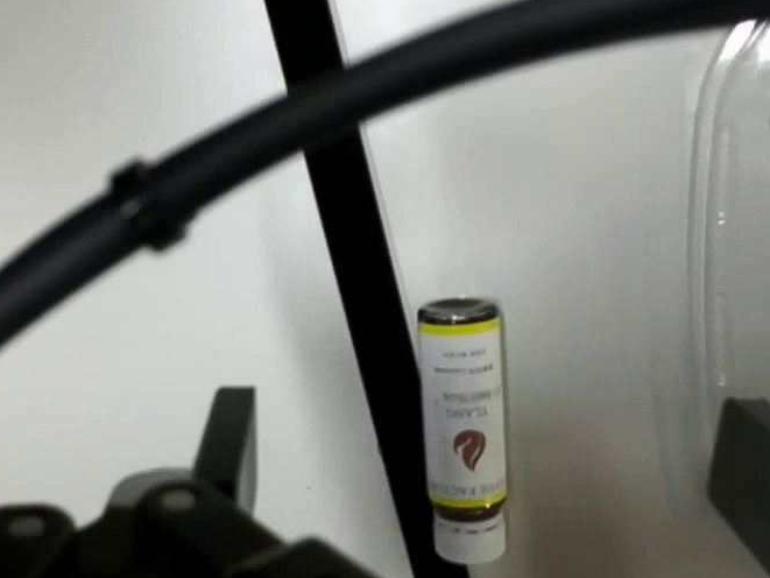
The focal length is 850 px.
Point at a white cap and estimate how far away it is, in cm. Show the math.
Position in the image: (467, 541)
Edges: (434, 541), (505, 535)
Size in the image = sqrt((505 - 434)^2 + (541 - 535)^2) = 71 px
Real size: about 2.1 cm
Distance from the camera = focal length * real size / size in the image = 850 * 2.1 / 71 = 25.1 cm
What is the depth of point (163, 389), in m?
0.285
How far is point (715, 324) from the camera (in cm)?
25.3
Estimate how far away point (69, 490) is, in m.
0.299
